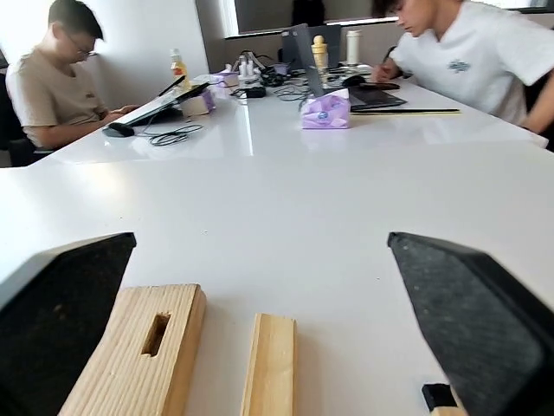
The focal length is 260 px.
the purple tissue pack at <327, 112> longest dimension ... 12 centimetres
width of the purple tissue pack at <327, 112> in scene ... 8 centimetres
